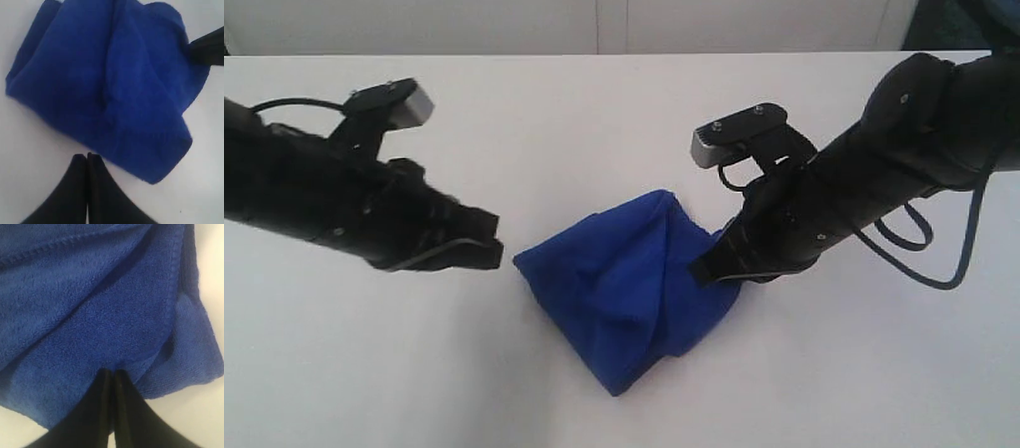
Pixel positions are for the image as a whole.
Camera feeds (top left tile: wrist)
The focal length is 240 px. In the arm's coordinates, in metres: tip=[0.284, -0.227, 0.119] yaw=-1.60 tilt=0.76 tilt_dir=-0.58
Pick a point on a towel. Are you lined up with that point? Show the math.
Towel: pixel (98, 84)
Where the gripper would land, going straight down: (30, 173)
Offset right in the picture ≈ 0.057 m
Offset up in the picture ≈ 0.085 m
Picture right, in the arm's axes = (cos(yaw), sin(yaw)) = (cos(-1.60), sin(-1.60)) = (-0.029, -1.000)
Picture up, in the arm's axes = (-sin(yaw), cos(yaw)) = (1.000, -0.029)
Move = offset right · picture right + offset up · picture up = 0.057 · (-0.029, -1.000) + 0.085 · (1.000, -0.029) = (0.083, -0.059) m
Target = tip + move = (0.284, -0.227) + (0.083, -0.059) = (0.367, -0.286) m
Distance to move = √(0.083² + (-0.059)²) = 0.102 m
Lined up (within 0.02 m)? 0.102 ≥ 0.02, so no
